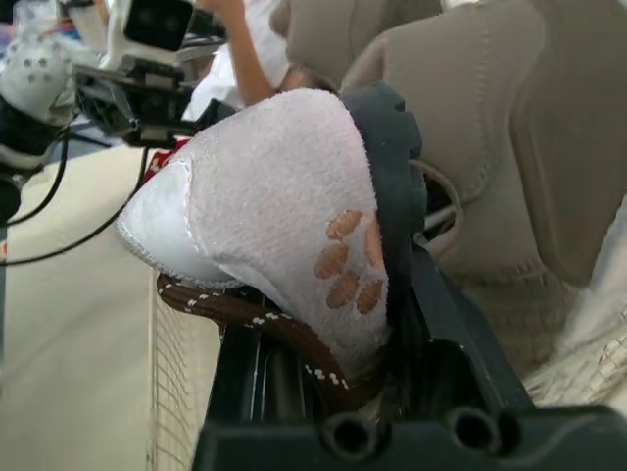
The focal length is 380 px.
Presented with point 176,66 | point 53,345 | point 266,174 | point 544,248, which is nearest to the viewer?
point 266,174

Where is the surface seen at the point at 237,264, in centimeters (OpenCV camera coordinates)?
(-1.1, 0.5, 5.5)

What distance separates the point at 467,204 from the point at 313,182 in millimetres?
50

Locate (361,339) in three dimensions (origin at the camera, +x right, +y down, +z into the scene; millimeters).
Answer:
(9, 18, 64)

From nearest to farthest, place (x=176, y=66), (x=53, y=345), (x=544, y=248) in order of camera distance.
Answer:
(x=544, y=248)
(x=176, y=66)
(x=53, y=345)

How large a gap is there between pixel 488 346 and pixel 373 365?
0.066ft

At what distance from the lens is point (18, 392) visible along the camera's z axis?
33.0cm

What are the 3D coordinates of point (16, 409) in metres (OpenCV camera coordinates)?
(-0.249, 0.152, 0.319)

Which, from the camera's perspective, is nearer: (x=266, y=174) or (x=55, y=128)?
(x=266, y=174)

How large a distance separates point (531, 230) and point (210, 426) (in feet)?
0.238

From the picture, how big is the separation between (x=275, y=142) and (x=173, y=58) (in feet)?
0.813

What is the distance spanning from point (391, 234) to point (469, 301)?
21mm

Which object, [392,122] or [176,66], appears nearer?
[392,122]

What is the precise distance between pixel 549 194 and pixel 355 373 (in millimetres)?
52

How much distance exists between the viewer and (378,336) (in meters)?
0.066

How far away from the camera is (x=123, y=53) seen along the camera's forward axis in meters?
0.251

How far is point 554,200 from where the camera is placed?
0.075m

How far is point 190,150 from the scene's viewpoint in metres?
0.062

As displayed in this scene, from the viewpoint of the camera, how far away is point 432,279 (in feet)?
0.231

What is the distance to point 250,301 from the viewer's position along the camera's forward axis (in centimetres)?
6.1

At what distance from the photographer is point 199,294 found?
6.2cm

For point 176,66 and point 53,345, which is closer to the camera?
point 176,66

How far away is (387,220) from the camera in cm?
6.2
